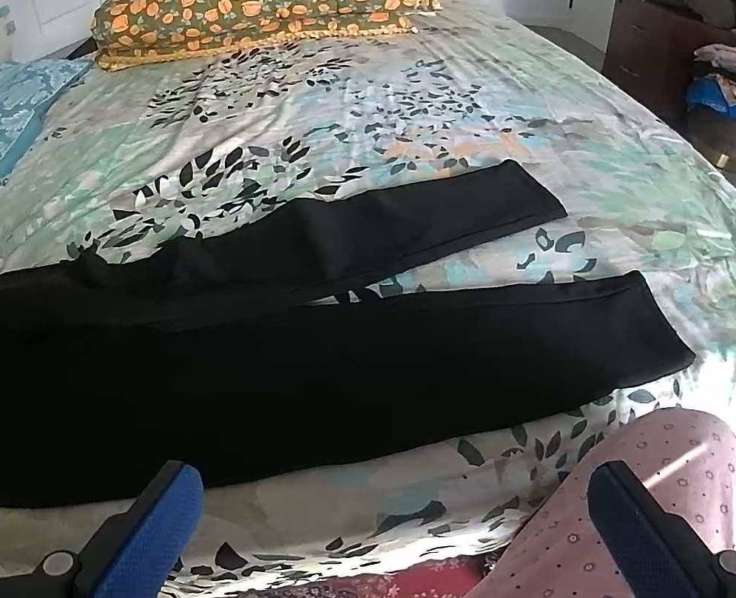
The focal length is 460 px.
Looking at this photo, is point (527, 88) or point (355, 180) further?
point (527, 88)

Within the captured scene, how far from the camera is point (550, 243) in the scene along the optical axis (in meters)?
0.499

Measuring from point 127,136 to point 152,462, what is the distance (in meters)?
0.751

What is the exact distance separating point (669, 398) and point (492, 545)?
0.234 metres

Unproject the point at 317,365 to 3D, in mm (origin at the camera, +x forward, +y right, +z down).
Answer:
(398, -45, 59)

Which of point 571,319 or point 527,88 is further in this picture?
point 527,88

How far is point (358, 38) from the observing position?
3.482 feet

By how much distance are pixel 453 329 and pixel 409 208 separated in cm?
19.7

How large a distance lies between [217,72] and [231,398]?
37.28 inches

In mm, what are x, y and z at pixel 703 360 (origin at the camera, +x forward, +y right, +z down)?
(363, 334, 56)

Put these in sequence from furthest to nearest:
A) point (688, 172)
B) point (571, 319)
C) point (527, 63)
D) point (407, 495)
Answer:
point (527, 63) → point (688, 172) → point (571, 319) → point (407, 495)

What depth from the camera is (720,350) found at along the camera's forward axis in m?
0.366

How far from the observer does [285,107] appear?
796mm

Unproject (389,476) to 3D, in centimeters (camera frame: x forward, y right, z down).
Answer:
(33.1, 1.6, 13.6)

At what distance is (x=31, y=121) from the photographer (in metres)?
0.942

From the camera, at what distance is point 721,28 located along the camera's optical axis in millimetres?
1206

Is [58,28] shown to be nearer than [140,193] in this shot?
No

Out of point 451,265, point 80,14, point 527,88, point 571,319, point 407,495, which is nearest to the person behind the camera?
point 407,495

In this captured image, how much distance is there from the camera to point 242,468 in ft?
1.101

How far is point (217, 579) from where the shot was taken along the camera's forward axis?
1.057ft

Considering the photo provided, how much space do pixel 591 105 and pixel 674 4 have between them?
1.385 meters

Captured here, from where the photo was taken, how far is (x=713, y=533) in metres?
0.162

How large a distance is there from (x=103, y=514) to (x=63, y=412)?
0.120m
